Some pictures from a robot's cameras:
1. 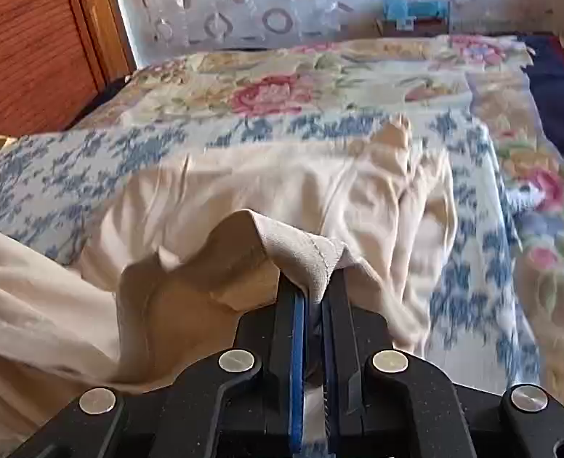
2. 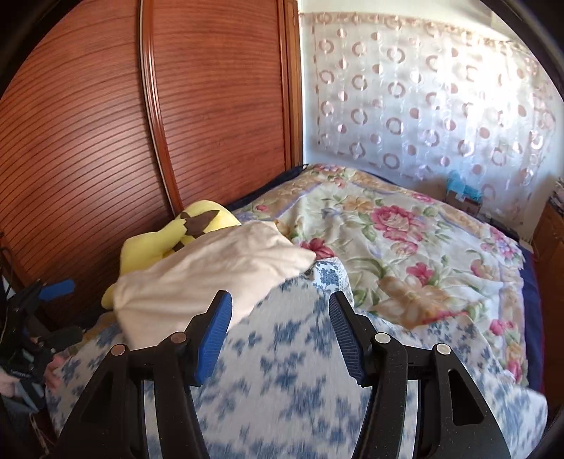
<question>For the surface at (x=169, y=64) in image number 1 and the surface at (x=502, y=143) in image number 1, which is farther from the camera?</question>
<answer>surface at (x=169, y=64) in image number 1</answer>
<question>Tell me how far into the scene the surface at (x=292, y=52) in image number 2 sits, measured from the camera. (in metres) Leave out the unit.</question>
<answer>0.85</answer>
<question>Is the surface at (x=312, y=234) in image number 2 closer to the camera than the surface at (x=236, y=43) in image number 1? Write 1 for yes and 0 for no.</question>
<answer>1</answer>
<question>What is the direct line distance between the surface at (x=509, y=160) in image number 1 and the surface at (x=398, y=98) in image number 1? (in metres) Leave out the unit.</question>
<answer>0.39</answer>
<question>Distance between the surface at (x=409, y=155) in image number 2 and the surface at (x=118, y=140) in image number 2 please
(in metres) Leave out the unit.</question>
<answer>1.71</answer>
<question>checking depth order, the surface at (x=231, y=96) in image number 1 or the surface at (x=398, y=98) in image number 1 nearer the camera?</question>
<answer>surface at (x=398, y=98) in image number 1</answer>
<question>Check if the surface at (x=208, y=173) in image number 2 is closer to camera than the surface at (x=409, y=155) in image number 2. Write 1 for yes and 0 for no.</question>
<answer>1</answer>
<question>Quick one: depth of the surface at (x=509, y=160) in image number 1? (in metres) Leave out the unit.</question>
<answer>0.80</answer>
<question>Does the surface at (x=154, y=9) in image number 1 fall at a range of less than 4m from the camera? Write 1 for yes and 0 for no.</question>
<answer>1</answer>
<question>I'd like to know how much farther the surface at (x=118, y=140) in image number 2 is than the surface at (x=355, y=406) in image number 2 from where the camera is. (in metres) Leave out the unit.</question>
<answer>0.30</answer>
